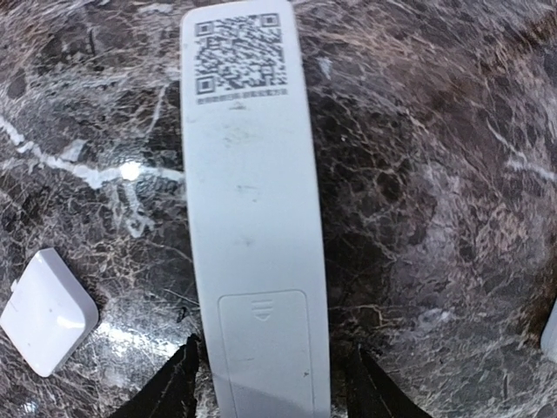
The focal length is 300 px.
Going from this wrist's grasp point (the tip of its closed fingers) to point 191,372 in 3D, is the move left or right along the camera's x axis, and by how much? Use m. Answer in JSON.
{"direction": "left", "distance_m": 0.024}

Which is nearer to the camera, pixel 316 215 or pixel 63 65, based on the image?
pixel 316 215

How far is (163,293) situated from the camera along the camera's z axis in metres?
0.100

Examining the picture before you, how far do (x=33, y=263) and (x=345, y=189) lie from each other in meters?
0.122

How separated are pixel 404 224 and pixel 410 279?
2.0 cm

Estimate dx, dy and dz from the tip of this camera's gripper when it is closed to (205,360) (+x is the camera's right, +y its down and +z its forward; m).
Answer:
(-0.024, 0.003, 0.005)

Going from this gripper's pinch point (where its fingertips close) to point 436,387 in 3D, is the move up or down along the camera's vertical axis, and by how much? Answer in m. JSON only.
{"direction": "down", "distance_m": 0.022}

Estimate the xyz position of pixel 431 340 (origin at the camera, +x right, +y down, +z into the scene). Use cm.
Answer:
(6.2, 5.0, 9.6)

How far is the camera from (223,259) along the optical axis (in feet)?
0.254

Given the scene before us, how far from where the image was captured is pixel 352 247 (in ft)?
0.318

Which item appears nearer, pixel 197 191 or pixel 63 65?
pixel 197 191

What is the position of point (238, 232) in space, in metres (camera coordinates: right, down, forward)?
(-0.008, 0.006, 0.077)

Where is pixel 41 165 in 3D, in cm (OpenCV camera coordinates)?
(-9.8, -1.9, 10.1)

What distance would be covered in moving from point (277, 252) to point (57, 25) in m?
0.148

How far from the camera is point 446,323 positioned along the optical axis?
3.76 inches

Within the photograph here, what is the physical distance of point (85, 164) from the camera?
0.100m

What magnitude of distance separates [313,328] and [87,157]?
0.332 ft

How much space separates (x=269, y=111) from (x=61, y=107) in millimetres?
94

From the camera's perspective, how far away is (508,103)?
3.67 inches

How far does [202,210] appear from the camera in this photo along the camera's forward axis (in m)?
0.077

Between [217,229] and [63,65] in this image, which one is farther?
[63,65]

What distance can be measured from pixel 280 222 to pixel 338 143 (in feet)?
0.126

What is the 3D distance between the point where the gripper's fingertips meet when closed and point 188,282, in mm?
40

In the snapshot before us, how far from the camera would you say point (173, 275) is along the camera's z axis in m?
0.099

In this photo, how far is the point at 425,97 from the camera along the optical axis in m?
0.095
